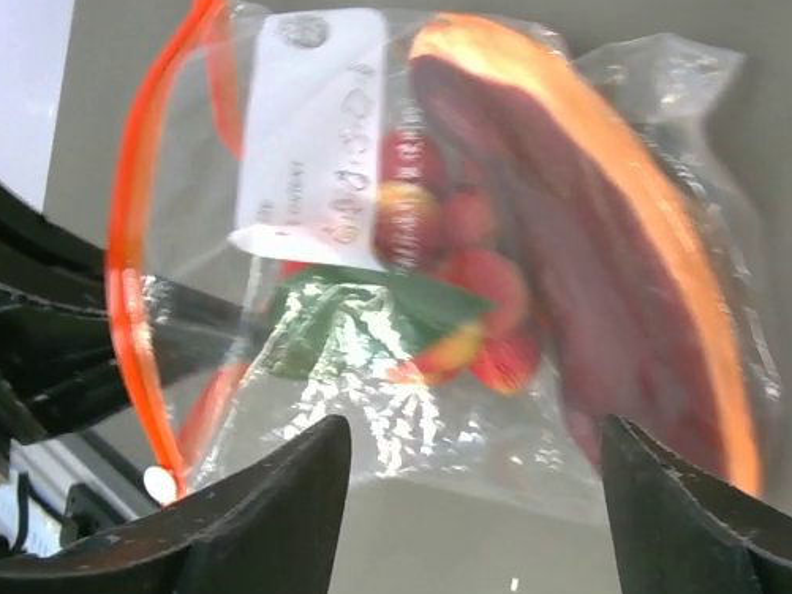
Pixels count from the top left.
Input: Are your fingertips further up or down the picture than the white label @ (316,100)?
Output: In the picture, the fingertips appear further down.
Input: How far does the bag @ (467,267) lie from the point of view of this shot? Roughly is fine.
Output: 0.24m from the camera.
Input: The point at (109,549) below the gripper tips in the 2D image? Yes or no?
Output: Yes.
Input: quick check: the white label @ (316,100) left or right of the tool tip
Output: Left, I think.
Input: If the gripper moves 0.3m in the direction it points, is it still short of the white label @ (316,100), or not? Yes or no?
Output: No.
